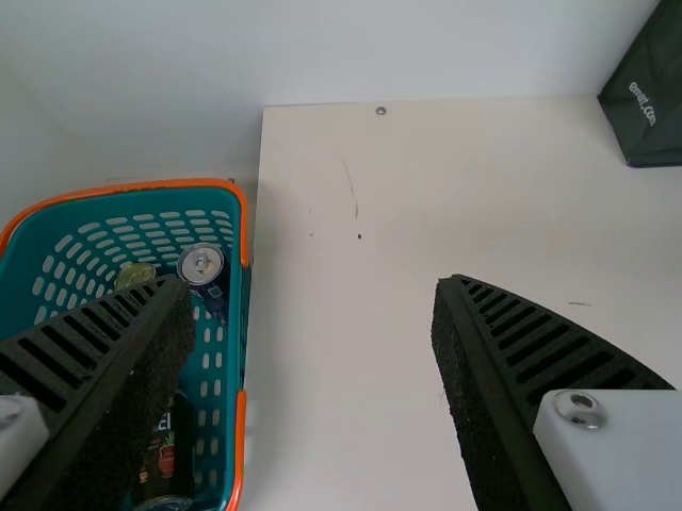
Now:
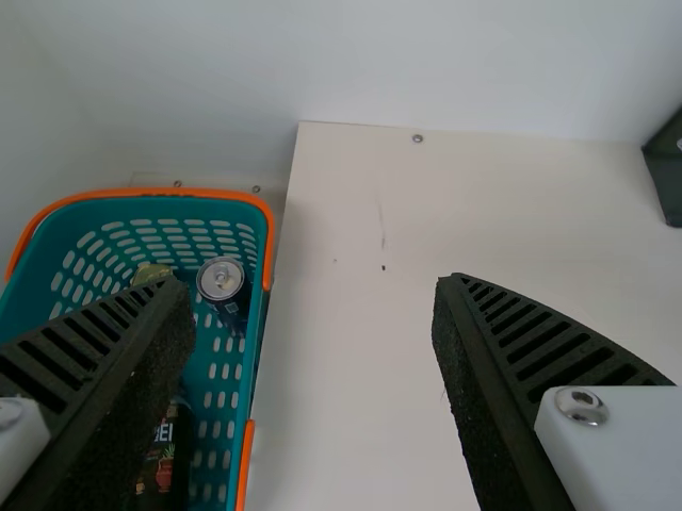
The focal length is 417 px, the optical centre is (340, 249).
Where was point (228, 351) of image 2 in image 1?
[219, 340]
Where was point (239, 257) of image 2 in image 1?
[219, 245]
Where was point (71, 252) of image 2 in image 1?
[50, 257]
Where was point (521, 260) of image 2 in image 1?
[492, 214]
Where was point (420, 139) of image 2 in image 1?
[383, 111]
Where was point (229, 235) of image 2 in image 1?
[206, 224]
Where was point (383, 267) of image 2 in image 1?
[359, 236]
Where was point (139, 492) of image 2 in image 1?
[143, 480]
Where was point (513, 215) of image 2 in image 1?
[480, 173]
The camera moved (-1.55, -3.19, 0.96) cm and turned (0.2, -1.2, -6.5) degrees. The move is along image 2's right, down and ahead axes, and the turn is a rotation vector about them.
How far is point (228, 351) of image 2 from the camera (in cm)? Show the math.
Same point in image 1: (219, 340)
Lens distortion: small
With the camera's turn undone = (219, 340) rotated by (-0.2, 1.2, 6.5) degrees = (219, 327)
Parallax in y = 327 - 351 = -24 px
Pixels from centre = 327 - 249 = 78 px
Depth = (focal length * move down - pixels from centre * move ahead) / parallax = (417 * (-3.19) - 78 * 0.96) / (-24) = (-1330.23 - 74.88) / (-24) = -1405.11 / (-24) = 58.5 cm
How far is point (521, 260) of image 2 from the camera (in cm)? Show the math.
Same point in image 1: (492, 214)
Lens distortion: small
With the camera's turn undone = (492, 214) rotated by (-0.2, 1.2, 6.5) degrees = (505, 233)
Parallax in y = 233 - 260 = -27 px
Pixels from centre = 233 - 249 = -16 px
Depth = (focal length * move down - pixels from centre * move ahead) / parallax = (417 * (-3.19) - (-16) * 0.96) / (-27) = (-1330.23 - (-15.36)) / (-27) = -1314.87 / (-27) = 48.7 cm
